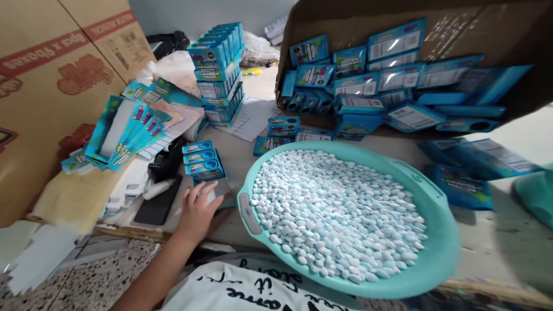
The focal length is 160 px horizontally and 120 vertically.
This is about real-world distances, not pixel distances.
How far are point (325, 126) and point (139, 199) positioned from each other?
1.932 ft

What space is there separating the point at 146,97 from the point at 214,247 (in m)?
0.628

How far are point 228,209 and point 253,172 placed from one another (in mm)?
135

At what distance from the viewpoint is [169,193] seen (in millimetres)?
370

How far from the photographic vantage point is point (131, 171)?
330 mm

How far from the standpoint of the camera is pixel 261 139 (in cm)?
47.3

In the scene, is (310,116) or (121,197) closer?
(121,197)

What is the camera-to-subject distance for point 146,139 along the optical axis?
35.9 cm

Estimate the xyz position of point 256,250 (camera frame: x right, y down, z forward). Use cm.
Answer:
(-4.7, 25.9, 35.3)

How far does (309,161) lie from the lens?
0.397 metres

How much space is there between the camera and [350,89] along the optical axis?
0.508 m

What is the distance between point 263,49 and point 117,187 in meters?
0.905

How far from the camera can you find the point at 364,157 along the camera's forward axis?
42.1 cm

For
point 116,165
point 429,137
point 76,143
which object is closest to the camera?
point 116,165

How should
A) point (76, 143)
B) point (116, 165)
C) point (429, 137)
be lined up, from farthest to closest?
point (429, 137)
point (76, 143)
point (116, 165)

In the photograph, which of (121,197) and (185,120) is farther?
(185,120)

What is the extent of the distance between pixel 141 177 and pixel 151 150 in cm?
10.0

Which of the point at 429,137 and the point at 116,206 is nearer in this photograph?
the point at 116,206

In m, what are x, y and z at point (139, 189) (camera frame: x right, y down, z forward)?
(-0.336, 0.117, 0.326)

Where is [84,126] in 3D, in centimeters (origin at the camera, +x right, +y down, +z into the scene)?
(-59.4, -11.7, 34.4)

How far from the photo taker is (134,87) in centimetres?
42.7

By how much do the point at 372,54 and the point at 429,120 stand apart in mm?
261

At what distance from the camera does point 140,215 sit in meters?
0.336
